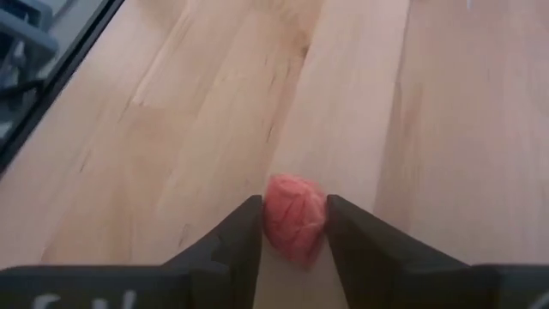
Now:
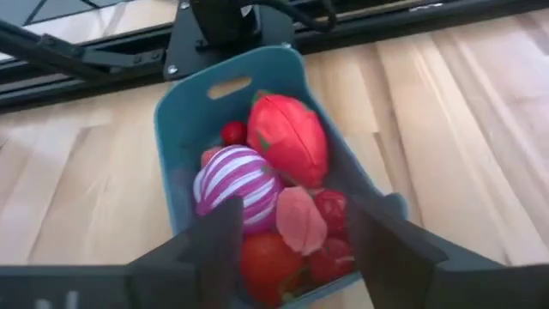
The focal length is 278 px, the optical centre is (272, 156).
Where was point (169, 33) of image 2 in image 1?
out of view
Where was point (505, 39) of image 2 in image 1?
out of view
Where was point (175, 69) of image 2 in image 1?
out of view
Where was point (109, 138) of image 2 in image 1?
out of view
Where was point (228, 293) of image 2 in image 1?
on the gripper
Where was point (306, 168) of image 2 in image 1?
out of view
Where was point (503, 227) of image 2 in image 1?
out of view
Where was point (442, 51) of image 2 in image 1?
out of view
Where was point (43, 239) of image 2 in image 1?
out of view
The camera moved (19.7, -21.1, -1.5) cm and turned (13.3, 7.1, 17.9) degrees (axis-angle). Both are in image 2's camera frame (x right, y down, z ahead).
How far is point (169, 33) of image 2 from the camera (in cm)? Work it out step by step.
In image 1: out of view, so can't triangulate
Estimated depth ≈ 30.4 cm
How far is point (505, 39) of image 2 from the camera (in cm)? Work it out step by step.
In image 1: out of view, so can't triangulate
Estimated depth ≈ 23.5 cm
